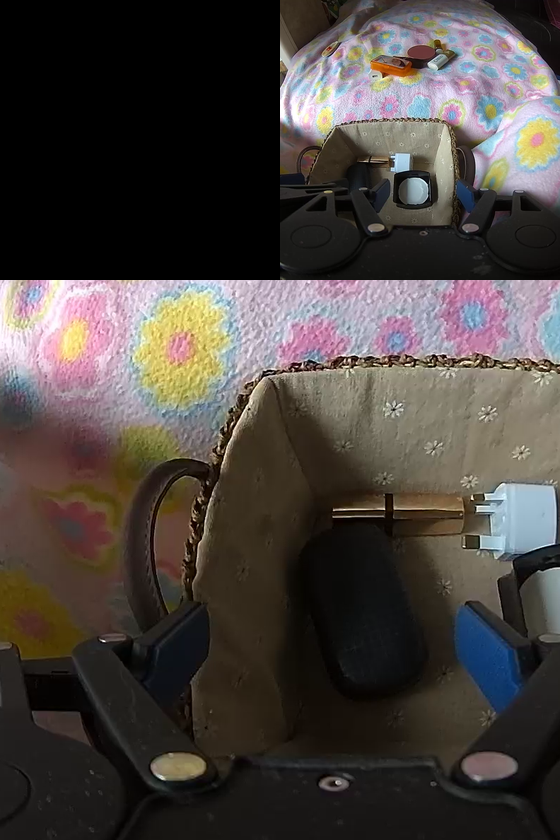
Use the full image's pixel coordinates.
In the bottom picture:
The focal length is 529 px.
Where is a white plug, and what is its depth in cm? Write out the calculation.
Pixel: (524, 520)
Edges: (509, 483), (509, 560)
Apparent span = 560 - 483 = 77 px
Real span ≈ 3.9 cm
Depth = focal length · real span / apparent span = 529 · 3.9 / 77 = 26.8 cm
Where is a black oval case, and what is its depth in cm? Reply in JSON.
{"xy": [363, 615], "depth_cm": 24.0}
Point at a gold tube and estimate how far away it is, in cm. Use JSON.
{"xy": [403, 512], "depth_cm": 27.8}
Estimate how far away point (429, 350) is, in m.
0.254
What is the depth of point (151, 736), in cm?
6.5
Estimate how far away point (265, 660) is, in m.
0.217
